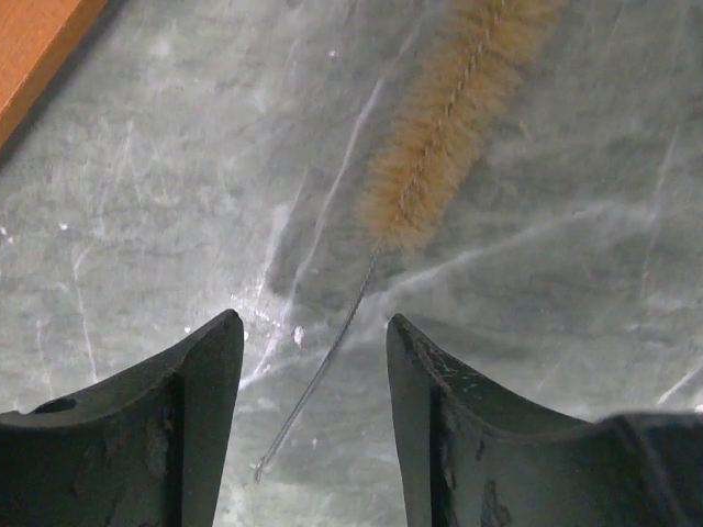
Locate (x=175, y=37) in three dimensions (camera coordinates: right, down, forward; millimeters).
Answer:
(-55, -71, 146)

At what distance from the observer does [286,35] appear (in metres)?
0.142

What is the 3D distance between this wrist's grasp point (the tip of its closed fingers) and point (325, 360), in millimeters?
28

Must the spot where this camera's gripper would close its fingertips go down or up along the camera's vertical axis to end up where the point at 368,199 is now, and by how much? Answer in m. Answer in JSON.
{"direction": "up", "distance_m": 0.039}

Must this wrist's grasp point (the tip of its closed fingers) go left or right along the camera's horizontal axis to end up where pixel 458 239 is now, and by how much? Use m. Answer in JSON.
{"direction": "right", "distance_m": 0.046}

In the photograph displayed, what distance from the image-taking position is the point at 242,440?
0.613 ft

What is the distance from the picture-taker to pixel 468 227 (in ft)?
0.496

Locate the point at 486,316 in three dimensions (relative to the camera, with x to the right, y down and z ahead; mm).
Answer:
(44, 18, 159)

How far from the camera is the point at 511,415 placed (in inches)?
2.92

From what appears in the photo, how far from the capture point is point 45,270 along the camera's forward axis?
0.581ft

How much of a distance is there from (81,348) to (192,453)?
116mm

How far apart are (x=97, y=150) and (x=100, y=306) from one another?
5.9 cm

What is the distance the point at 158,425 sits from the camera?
0.079 m

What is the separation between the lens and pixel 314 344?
170 mm

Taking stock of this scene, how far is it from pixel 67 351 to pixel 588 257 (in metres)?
0.196

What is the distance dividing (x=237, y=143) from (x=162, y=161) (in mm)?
28

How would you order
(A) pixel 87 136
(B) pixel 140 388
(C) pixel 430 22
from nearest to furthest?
(B) pixel 140 388, (C) pixel 430 22, (A) pixel 87 136

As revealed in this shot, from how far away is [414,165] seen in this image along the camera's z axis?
148 mm

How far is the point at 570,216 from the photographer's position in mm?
146

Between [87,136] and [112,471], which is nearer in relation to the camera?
[112,471]

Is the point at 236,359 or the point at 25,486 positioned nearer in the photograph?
the point at 25,486

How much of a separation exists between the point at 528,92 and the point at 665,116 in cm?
3.8

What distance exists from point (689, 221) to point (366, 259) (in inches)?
3.80

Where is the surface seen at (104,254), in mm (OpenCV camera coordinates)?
(-91, -3, 171)

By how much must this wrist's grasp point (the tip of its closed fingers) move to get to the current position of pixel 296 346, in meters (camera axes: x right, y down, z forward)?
(-0.008, 0.012, 0.023)

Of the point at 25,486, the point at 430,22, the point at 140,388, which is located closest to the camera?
the point at 25,486

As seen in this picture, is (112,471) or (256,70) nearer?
(112,471)
